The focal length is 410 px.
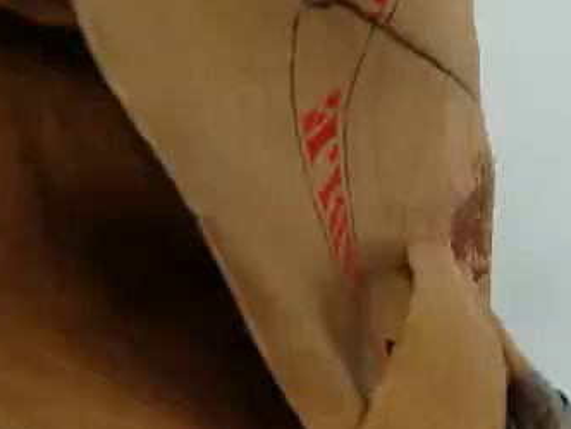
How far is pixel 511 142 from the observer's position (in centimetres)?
46.4

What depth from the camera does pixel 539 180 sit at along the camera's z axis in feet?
1.52

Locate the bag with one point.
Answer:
[410,121]

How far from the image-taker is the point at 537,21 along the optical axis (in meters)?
0.45

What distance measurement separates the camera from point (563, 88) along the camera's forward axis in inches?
17.65
